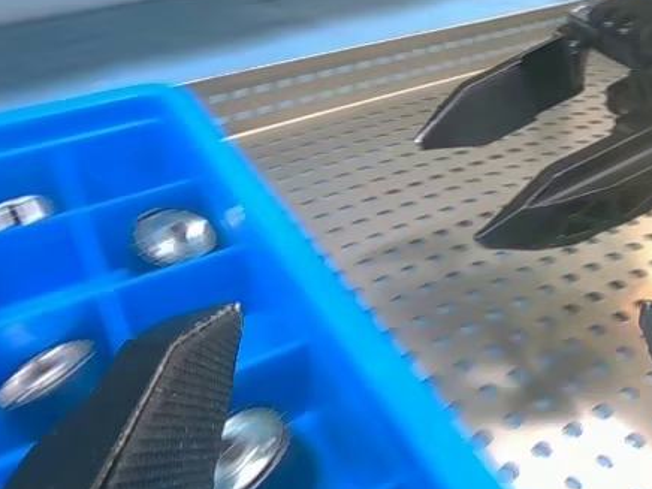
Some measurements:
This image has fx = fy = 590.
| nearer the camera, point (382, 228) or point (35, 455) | point (35, 455) |
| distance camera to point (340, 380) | 16.6 centimetres |
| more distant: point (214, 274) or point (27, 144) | point (27, 144) |
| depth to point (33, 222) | 23.9 centimetres |
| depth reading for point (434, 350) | 24.4 centimetres |
